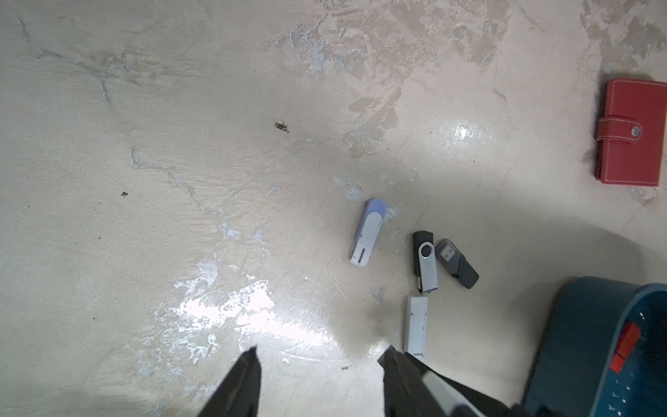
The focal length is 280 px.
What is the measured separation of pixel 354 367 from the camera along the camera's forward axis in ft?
0.883

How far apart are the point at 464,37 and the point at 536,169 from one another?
15.0 cm

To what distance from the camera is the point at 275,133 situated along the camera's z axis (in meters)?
0.242

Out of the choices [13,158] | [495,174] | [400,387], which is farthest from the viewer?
[495,174]

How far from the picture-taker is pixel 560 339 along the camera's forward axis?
29.0cm

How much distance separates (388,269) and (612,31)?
1.156 ft

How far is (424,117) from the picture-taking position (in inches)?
10.75

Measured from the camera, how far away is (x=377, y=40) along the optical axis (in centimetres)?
25.8

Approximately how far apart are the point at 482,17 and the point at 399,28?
9.0 centimetres

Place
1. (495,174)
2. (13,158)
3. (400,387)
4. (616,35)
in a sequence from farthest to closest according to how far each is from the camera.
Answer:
1. (616,35)
2. (495,174)
3. (13,158)
4. (400,387)

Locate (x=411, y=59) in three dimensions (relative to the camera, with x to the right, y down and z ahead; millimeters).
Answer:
(73, -131, 267)

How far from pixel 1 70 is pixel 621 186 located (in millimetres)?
588

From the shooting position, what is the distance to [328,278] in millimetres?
259

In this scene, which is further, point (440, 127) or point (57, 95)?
point (440, 127)

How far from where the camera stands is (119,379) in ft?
0.733

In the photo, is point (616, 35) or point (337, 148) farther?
point (616, 35)

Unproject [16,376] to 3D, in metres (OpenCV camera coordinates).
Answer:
(-0.235, 0.117, 0.207)

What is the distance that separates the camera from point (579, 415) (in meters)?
0.254

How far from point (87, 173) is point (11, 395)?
0.164 meters

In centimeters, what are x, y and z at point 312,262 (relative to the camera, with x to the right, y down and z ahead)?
(-1.9, 4.5, 25.5)

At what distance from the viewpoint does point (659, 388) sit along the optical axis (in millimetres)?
330

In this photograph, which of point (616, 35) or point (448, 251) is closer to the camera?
point (448, 251)

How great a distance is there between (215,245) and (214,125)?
93mm
